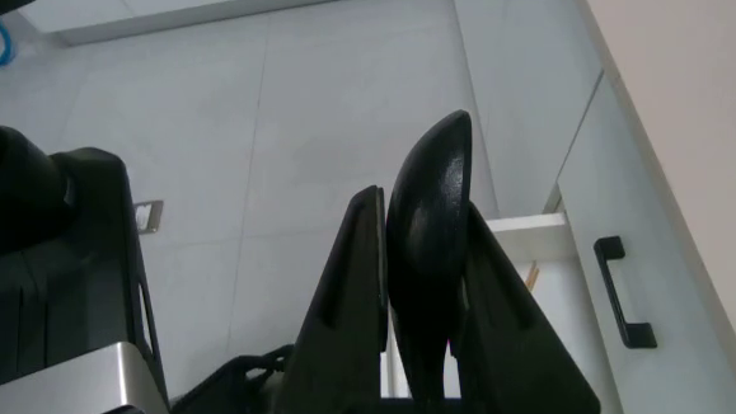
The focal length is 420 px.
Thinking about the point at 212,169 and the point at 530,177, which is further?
the point at 212,169

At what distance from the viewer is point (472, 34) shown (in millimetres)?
1104

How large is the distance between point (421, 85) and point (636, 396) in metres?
1.18

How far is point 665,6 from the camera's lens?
375 mm

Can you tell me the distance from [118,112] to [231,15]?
24.41 inches

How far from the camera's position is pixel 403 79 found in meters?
1.43

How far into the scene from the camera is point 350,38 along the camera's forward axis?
1586mm

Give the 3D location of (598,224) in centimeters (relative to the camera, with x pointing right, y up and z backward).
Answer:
(23.4, -1.7, -41.8)

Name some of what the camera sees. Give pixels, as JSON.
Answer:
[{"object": "black spoon", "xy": [434, 177]}]

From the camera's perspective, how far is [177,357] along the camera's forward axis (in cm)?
116.2

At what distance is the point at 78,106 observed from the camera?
1829mm

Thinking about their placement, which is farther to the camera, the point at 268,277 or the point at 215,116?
the point at 215,116

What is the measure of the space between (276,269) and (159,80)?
108.9 centimetres

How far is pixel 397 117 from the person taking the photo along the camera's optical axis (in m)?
1.35

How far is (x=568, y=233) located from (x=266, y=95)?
1273 millimetres

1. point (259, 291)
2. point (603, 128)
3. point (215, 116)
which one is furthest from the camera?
point (215, 116)

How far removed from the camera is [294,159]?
1384mm

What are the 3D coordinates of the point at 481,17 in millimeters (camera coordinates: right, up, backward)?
(258, 434, -948)
